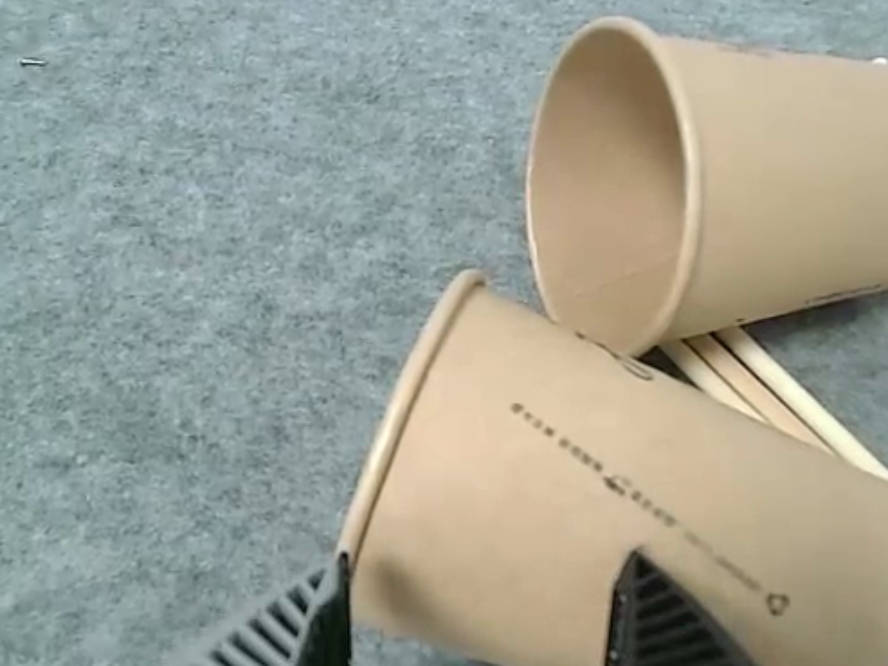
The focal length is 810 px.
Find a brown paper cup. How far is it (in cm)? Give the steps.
Location: (717, 188)
Edge pixels: (736, 323), (780, 53)
Span in pixels = √((780 - 736)² + (323 - 53)²) = 274 px
True span ≈ 5.4 cm
Distance from the camera = focal length · true span / span in pixels = 810 · 5.4 / 274 = 16.0 cm
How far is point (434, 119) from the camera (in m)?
0.257
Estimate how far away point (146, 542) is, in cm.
18.8
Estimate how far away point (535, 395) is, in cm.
12.7
